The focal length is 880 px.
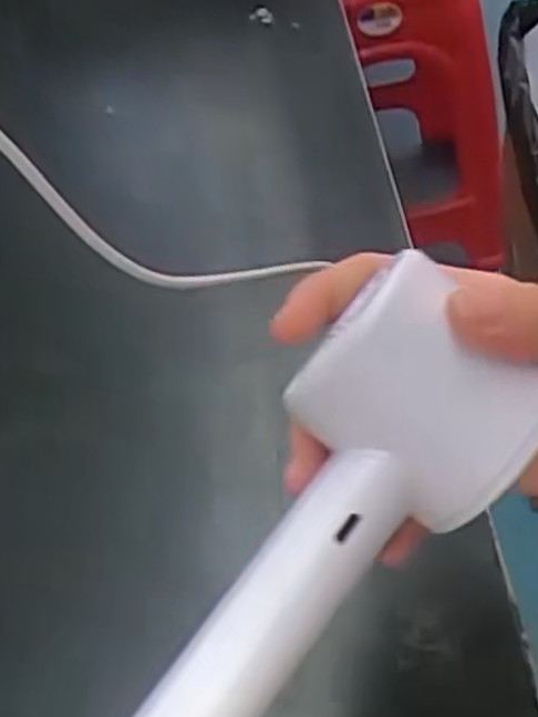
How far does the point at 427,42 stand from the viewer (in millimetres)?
1182

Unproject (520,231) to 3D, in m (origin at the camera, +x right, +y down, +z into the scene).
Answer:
(0.278, -0.138, 0.973)

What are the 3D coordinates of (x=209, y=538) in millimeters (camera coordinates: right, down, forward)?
(-24, 74, 358)

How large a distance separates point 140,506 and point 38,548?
0.044 meters

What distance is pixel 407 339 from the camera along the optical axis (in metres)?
0.215

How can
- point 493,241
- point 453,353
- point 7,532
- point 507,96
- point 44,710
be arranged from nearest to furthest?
point 453,353 → point 44,710 → point 7,532 → point 507,96 → point 493,241

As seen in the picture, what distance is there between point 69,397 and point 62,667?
5.23 inches

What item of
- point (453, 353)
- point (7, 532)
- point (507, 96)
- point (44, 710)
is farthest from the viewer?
point (507, 96)

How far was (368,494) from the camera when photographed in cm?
21.9

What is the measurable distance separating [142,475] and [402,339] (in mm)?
206

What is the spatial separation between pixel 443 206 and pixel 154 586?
108.3cm

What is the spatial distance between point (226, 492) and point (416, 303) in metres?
0.178

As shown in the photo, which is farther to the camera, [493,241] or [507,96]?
[493,241]

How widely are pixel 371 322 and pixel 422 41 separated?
1.051 m

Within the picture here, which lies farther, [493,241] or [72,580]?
[493,241]

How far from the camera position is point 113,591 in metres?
0.349

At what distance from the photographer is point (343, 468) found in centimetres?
22.5

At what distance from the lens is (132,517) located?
37.5 cm

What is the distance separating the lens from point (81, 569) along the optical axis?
0.359 meters

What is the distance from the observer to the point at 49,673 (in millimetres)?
339

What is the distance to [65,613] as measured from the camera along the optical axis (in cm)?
34.6

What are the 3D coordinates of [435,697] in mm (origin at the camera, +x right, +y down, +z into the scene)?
(63, 128, 317)
